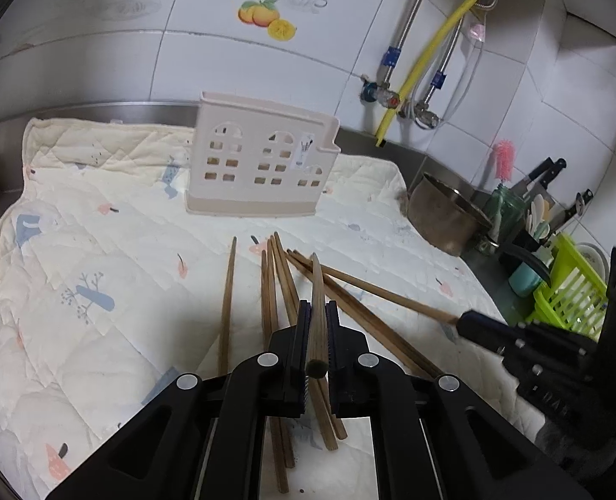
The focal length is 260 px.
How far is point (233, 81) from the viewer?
332mm

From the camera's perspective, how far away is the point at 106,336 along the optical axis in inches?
6.02

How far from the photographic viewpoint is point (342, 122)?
473 mm

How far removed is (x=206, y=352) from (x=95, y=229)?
0.635ft

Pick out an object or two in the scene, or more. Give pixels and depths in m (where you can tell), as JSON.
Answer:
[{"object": "pink brush", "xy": [504, 160], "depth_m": 0.454}, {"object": "quilted cream mat", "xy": [104, 266], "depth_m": 0.197}, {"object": "green dish rack", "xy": [570, 291]}, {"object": "yellow hose", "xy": [431, 48], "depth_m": 0.352}, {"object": "beige house-shaped utensil holder", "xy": [260, 164], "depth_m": 0.296}, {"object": "steel pot", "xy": [443, 215], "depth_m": 0.414}]

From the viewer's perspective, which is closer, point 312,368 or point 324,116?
point 312,368

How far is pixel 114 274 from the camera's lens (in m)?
0.20

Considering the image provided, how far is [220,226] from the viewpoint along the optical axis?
11.99 inches

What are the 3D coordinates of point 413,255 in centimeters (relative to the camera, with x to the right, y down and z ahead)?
(17.0, 0.9, 39.9)

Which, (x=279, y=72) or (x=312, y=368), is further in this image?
(x=279, y=72)

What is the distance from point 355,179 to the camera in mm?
517

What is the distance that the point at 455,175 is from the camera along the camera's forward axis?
1.814ft

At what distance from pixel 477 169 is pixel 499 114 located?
0.15 m

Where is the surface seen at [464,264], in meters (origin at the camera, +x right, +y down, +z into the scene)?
(0.305, 0.031, 0.445)

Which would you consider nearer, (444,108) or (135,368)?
(135,368)

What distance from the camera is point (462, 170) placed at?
552mm

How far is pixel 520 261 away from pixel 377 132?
476mm

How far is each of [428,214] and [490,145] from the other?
0.28 metres
